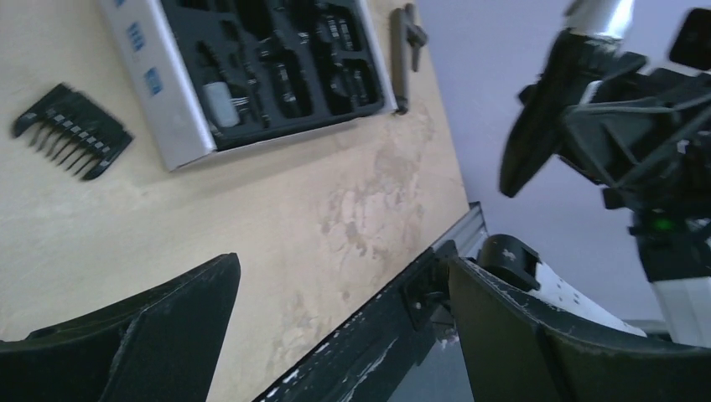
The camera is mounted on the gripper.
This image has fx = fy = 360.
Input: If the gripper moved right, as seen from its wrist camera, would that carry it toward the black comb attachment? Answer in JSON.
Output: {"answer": "no"}
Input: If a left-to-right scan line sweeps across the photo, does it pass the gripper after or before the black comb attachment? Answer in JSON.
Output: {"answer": "after"}
